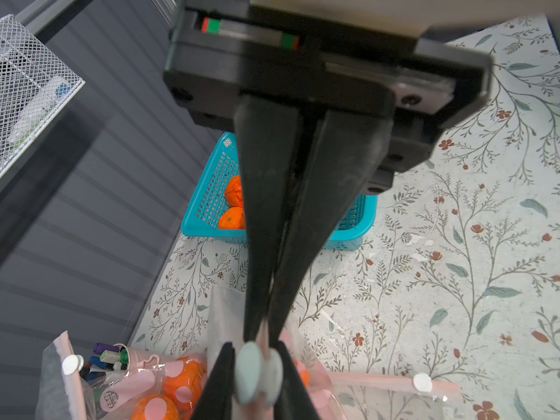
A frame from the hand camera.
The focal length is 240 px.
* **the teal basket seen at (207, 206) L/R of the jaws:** left
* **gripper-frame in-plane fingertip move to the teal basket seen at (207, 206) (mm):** 95 to the left, 129 down
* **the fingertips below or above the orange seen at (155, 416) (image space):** above
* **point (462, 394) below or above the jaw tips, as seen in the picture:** below
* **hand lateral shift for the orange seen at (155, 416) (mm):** 119 to the left
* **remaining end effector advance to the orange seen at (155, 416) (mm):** 98
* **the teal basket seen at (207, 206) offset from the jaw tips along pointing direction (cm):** 41.0
